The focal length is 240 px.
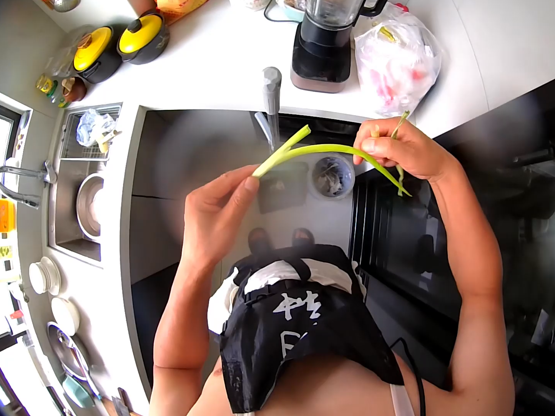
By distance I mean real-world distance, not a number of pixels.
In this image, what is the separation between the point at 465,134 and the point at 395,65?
287 mm

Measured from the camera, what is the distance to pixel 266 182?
1.368 metres

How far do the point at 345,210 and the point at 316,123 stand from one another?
584mm

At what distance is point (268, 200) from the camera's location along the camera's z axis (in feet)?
4.463

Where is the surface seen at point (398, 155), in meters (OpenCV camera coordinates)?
(0.130, -0.056, 0.228)

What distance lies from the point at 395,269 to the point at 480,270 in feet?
4.264

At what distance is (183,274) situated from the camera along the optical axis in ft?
0.854

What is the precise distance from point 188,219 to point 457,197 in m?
0.332

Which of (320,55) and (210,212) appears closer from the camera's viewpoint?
(210,212)

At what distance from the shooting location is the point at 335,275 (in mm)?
485

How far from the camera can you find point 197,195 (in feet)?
0.800

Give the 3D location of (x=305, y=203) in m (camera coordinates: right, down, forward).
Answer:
(0.159, -0.027, 1.344)

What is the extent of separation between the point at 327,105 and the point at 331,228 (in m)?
0.867

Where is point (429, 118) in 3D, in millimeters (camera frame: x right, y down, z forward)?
(471, -279, 592)

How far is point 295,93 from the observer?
73.1 centimetres

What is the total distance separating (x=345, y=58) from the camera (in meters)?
0.646

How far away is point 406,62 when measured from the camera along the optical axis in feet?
1.725

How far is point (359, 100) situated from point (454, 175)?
537 mm

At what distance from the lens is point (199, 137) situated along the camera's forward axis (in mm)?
1041
